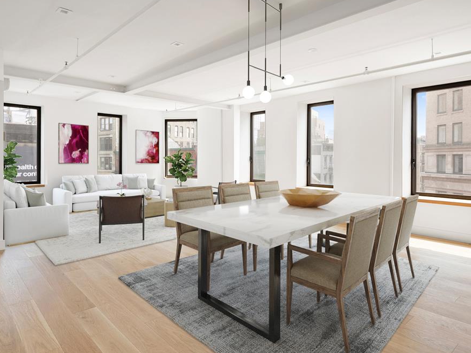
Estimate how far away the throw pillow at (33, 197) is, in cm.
482.0
